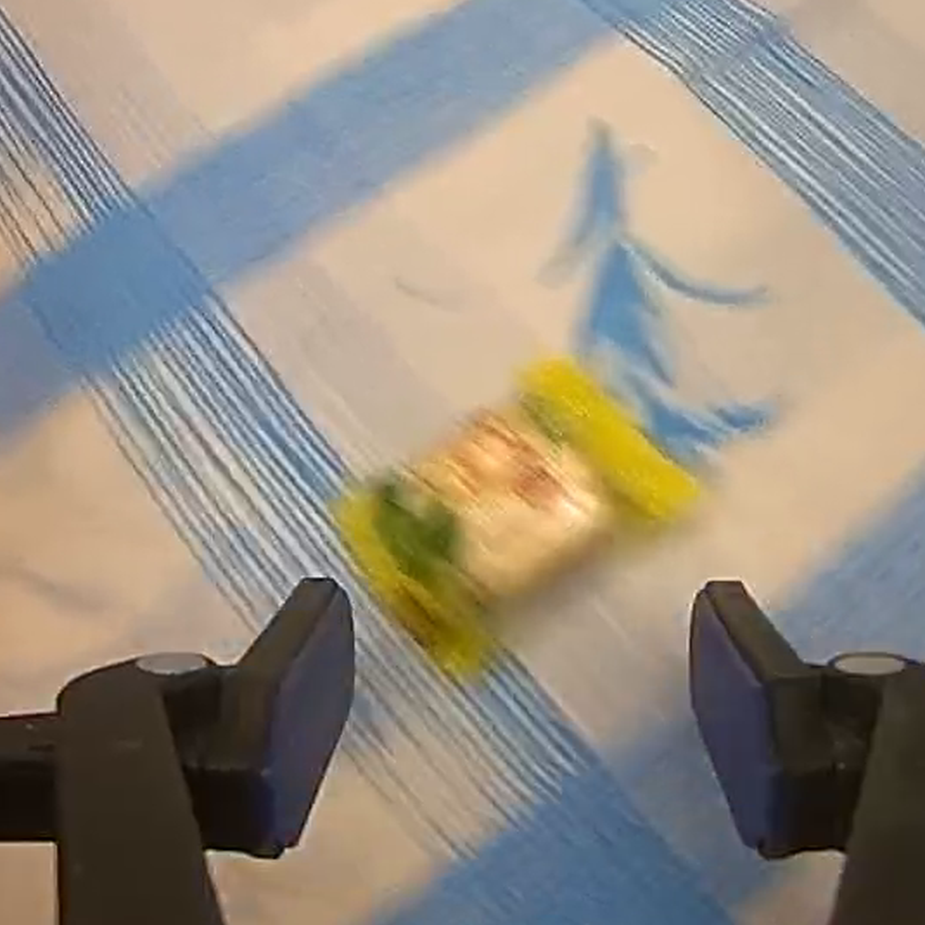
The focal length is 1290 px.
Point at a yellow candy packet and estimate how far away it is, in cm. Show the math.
Position in the image: (528, 483)
Edge pixels: (382, 604), (626, 414)
Size in pixels = √((626 - 382)² + (604 - 414)²) = 309 px
Real size ≈ 4.6 cm
Depth = focal length × real size / size in pixels = 1290 × 4.6 / 309 = 19.2 cm
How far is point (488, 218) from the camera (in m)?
0.21
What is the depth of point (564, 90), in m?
0.23
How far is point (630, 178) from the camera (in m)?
0.22
